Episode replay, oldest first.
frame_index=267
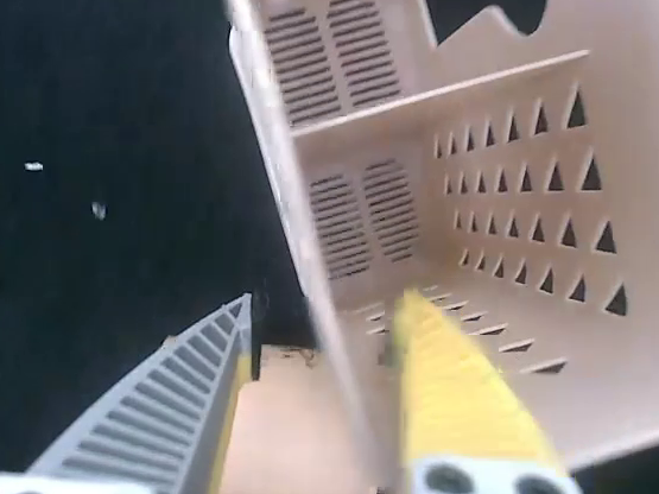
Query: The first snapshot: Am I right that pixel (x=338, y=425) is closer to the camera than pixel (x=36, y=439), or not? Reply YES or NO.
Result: YES
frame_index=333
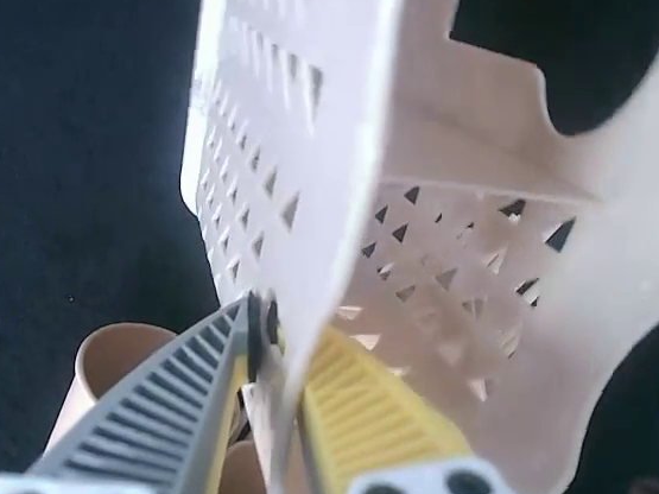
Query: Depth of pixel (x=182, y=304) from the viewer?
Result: 27.5cm
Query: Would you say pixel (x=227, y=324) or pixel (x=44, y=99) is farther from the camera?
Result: pixel (x=44, y=99)
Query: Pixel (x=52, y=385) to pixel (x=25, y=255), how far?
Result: 7.0cm
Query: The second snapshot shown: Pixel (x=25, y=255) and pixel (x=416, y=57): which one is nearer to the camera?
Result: pixel (x=416, y=57)
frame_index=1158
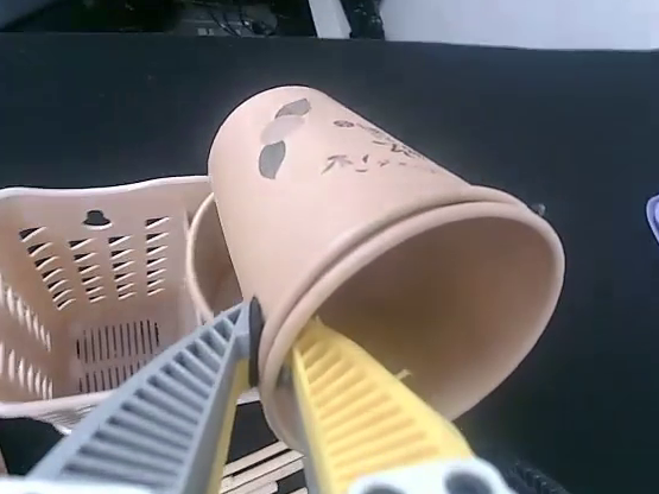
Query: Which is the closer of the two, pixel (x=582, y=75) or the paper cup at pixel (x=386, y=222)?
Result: the paper cup at pixel (x=386, y=222)
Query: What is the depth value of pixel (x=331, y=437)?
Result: 9.2cm
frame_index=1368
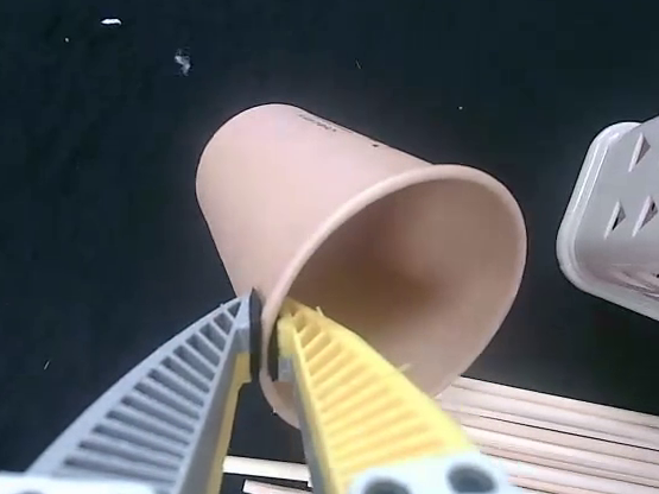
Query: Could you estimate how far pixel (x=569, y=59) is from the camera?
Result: 22.5cm
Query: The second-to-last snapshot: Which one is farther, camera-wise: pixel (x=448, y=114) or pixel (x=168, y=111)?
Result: pixel (x=448, y=114)
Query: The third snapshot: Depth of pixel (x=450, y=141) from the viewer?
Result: 58.8cm
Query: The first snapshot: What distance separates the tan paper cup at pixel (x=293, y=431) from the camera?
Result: 19.4cm
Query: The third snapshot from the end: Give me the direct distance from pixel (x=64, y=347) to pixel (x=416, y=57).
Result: 22.7cm
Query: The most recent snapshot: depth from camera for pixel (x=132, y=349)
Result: 20.7cm
